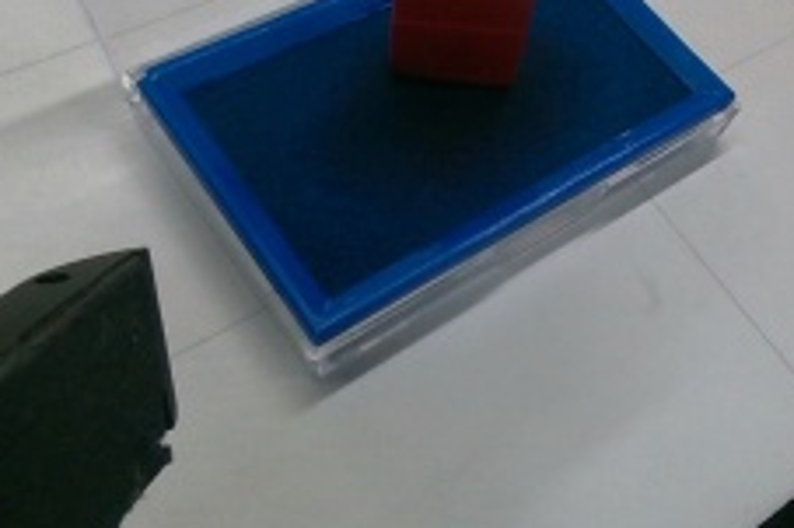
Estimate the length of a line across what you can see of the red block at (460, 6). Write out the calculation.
Real size: about 3.2 cm
Edges: (393, 6), (533, 6)
Size in the image = 533 - 393 = 140 px
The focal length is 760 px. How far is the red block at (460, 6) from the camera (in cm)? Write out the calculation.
Distance from the camera = focal length * real size / size in the image = 760 * 3.2 / 140 = 17.4 cm
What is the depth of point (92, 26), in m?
0.204
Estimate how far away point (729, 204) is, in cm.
21.2
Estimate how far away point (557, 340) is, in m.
0.188
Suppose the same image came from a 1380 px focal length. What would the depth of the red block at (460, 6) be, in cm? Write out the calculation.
Distance from the camera = focal length * real size / size in the image = 1380 * 3.2 / 140 = 31.5 cm
